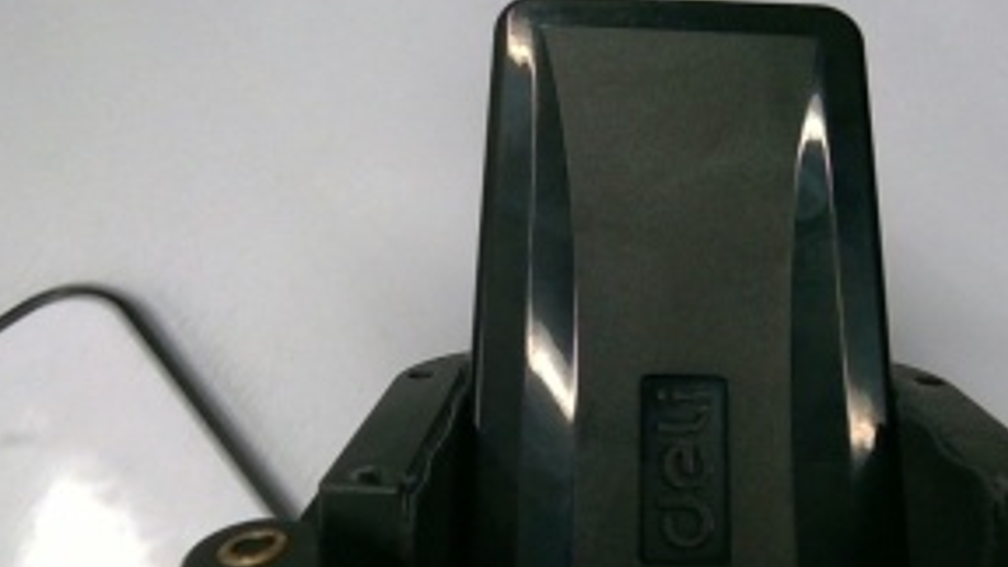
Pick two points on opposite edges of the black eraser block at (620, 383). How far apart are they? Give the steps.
Real size ~ 4.2 cm
Edges: (477, 383), (883, 383)
Size in pixels = 883 - 477 = 406 px
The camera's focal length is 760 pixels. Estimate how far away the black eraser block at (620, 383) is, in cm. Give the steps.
Depth = focal length * real size / size in pixels = 760 * 4.2 / 406 = 7.9 cm
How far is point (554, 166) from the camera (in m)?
0.083
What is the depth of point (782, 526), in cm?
7.3
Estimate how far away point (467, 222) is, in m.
0.191
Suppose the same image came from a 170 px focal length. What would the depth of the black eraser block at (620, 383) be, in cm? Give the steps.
Depth = focal length * real size / size in pixels = 170 * 4.2 / 406 = 1.8 cm
